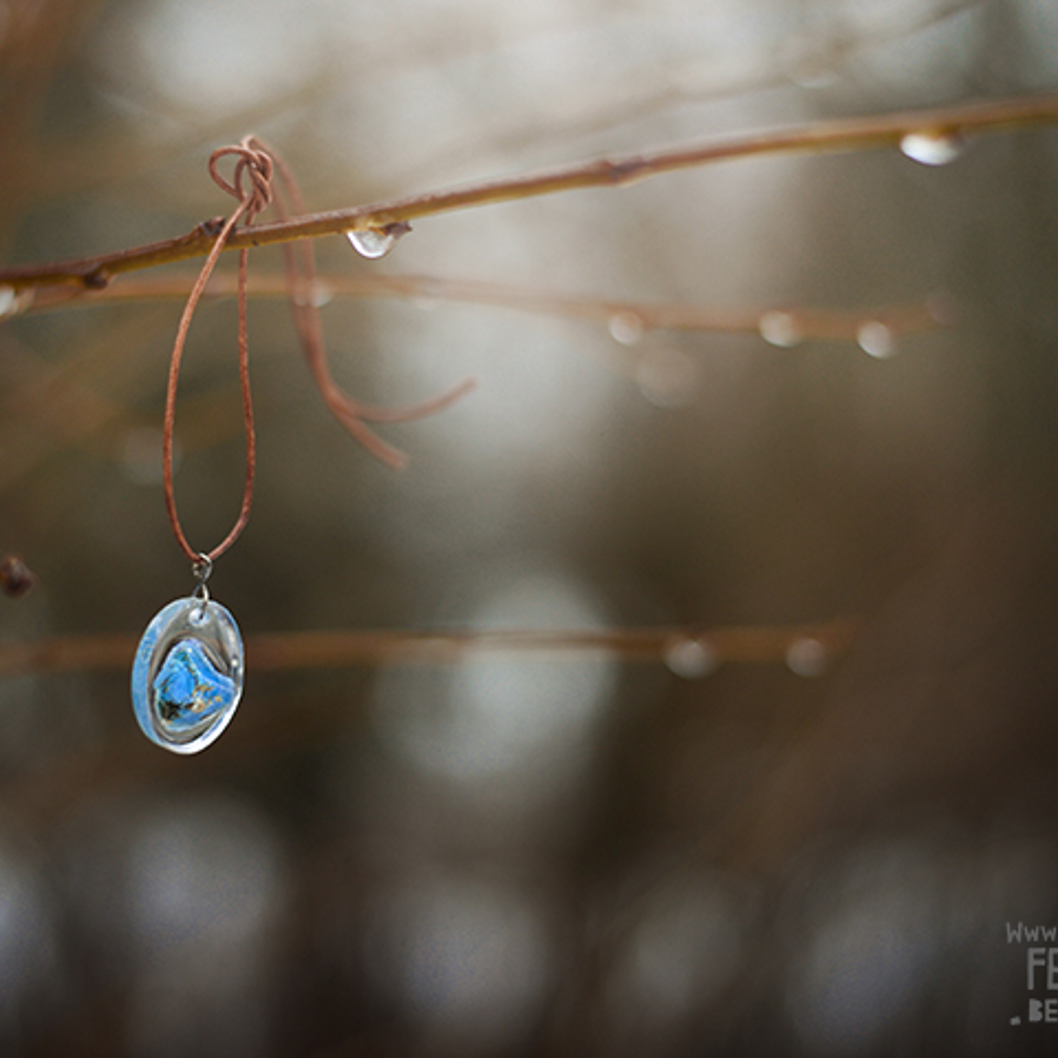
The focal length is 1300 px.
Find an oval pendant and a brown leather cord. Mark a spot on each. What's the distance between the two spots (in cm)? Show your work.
Oval pendant: pixel (188, 675), depth: about 13.9 cm
Brown leather cord: pixel (307, 327), depth: about 15.6 cm
Difference across the image: about 4.2 cm
Depth difference = 15.6 - 13.9 = 1.7 cm
Straight-line distance = sqrt(difference across the image^2 + depth difference^2) = sqrt(4.2^2 + 1.7^2) = 4.5 cm
